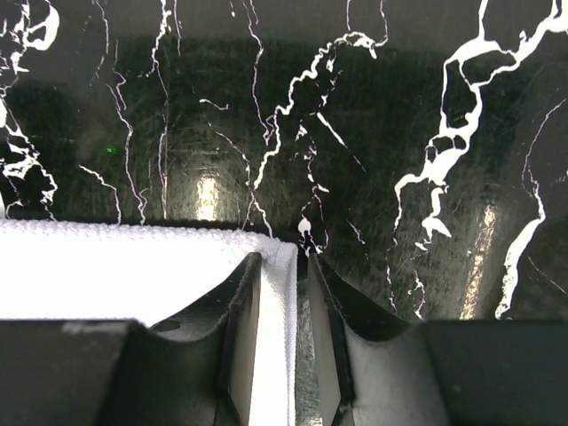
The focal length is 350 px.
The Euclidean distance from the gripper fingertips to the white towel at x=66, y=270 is 111 mm.
